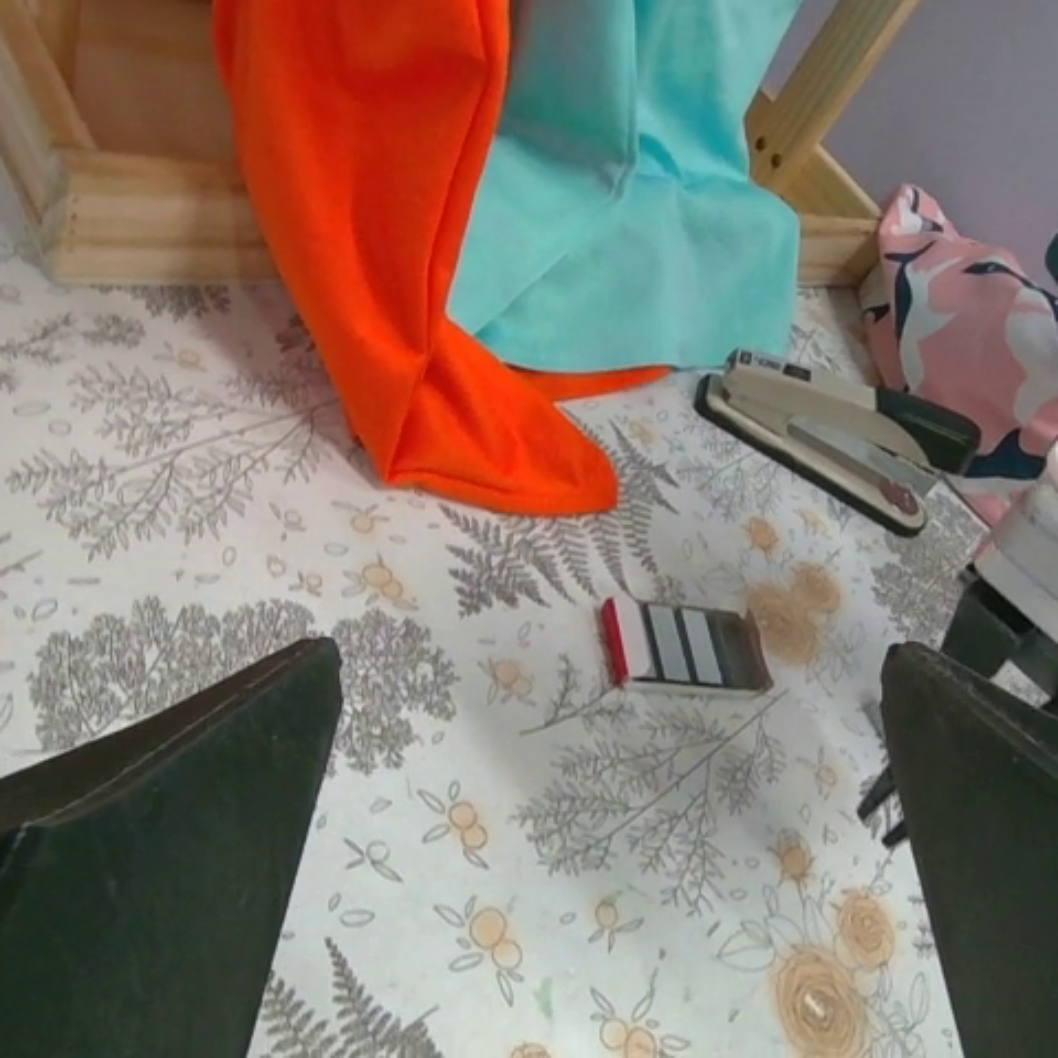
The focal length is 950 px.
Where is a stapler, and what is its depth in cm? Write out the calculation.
Position in the image: (865, 439)
Edges: (731, 356), (937, 479)
Apparent size = sqrt((937 - 731)^2 + (479 - 356)^2) = 240 px
Real size ≈ 14.1 cm
Depth = focal length * real size / apparent size = 950 * 14.1 / 240 = 55.8 cm
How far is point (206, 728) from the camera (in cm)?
10.3
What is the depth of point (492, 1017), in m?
0.278
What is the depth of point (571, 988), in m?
0.294
